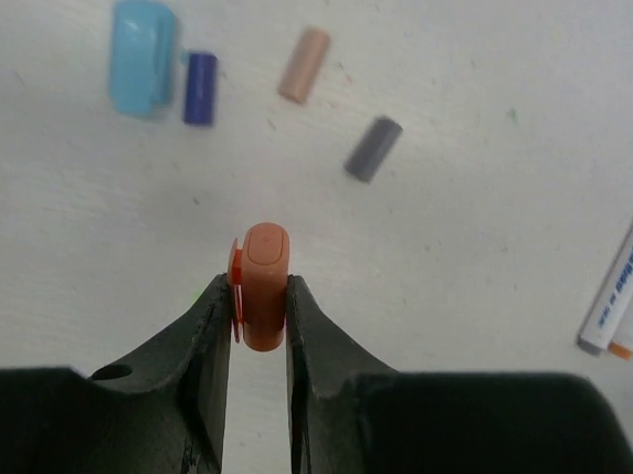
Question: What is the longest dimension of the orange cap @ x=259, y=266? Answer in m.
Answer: 0.040

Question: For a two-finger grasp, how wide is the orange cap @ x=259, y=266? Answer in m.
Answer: 0.018

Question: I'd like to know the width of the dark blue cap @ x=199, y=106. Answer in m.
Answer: 0.011

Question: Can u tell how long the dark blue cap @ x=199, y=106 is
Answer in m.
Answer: 0.029

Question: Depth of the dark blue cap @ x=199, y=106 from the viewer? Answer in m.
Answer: 0.178

